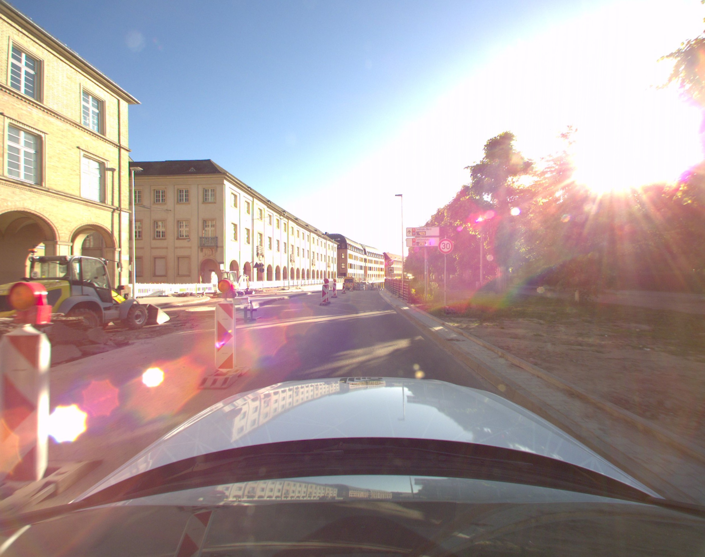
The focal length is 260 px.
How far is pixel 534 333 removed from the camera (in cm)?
636

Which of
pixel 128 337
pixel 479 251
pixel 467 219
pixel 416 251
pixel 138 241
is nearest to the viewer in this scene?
pixel 128 337

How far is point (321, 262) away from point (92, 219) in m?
58.2

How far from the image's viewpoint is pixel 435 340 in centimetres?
654

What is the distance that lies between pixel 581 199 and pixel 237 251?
32674 mm

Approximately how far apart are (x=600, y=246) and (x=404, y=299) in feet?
31.1

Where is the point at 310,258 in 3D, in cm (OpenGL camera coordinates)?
(-1155, 445, -6476)

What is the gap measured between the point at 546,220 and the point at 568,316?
5001 millimetres

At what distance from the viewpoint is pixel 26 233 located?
15119 millimetres

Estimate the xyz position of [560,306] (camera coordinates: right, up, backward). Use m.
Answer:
(8.71, -1.26, -11.32)

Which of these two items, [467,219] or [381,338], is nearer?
[381,338]

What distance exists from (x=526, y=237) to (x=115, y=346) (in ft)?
51.4

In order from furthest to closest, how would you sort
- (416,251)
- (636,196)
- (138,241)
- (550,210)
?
(416,251) → (138,241) → (636,196) → (550,210)

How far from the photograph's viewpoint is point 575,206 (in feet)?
34.6

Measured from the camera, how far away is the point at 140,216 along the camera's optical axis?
30307mm

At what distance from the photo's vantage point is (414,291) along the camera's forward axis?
1755 centimetres

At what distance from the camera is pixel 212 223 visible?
1184 inches

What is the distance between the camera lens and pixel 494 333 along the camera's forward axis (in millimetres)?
6462

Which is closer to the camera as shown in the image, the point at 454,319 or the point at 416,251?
the point at 454,319

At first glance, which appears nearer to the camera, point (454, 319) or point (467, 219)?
point (454, 319)

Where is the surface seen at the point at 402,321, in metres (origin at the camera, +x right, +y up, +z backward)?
(1.60, -1.58, -9.45)

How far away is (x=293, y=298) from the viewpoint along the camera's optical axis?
66.4 ft

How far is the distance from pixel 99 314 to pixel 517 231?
19333 mm
